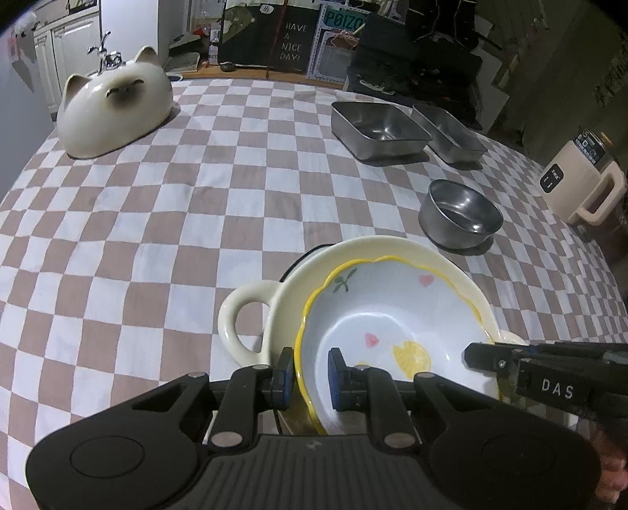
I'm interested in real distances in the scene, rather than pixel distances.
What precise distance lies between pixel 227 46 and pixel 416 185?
6.323 feet

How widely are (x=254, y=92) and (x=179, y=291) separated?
1.268ft

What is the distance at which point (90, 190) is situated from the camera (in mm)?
251

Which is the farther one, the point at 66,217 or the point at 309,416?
the point at 66,217

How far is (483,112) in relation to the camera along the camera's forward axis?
5.756 feet

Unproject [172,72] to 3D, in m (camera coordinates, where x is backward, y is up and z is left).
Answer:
(-1.442, 1.474, 0.963)

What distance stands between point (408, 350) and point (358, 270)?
67mm

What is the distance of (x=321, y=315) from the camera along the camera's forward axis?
6.98 inches

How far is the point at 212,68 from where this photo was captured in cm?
151.9

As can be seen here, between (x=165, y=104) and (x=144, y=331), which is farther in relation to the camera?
(x=165, y=104)

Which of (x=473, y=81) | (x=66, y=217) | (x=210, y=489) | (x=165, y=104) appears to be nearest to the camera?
(x=210, y=489)

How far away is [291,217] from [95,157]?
28.3 cm

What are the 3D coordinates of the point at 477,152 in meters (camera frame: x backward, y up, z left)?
(-0.406, 0.229, -0.283)

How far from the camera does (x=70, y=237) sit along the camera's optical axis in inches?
8.59

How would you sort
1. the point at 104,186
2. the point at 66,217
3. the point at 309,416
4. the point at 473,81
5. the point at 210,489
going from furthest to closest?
1. the point at 473,81
2. the point at 104,186
3. the point at 66,217
4. the point at 309,416
5. the point at 210,489

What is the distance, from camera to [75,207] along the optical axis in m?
0.236

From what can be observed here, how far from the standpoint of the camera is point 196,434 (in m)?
0.073

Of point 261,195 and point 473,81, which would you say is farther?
point 473,81

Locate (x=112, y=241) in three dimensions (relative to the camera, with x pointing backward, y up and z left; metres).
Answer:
(-0.228, 0.043, 0.189)

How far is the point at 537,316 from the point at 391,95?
5.045 ft

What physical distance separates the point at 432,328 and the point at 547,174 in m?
0.578

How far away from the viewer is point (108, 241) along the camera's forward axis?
0.745 ft

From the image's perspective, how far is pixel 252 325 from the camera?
22.2 cm
